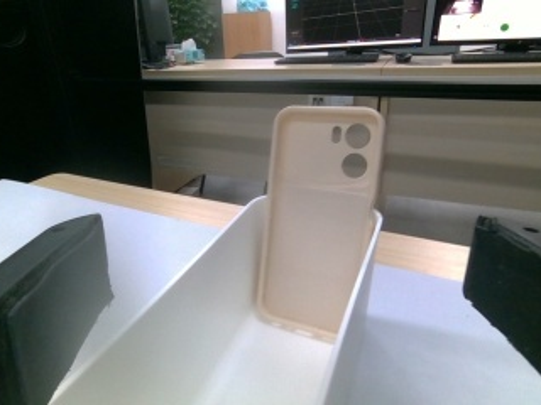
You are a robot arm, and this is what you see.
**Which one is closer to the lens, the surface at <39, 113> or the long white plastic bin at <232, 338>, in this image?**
The long white plastic bin at <232, 338>

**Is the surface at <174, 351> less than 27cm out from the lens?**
Yep

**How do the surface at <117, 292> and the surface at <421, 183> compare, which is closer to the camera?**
The surface at <117, 292>

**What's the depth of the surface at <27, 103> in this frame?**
142cm

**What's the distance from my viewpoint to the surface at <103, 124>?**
145cm

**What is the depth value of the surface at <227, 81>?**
115cm

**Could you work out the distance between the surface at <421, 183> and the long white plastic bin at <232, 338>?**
131cm

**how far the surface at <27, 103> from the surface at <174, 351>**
160cm

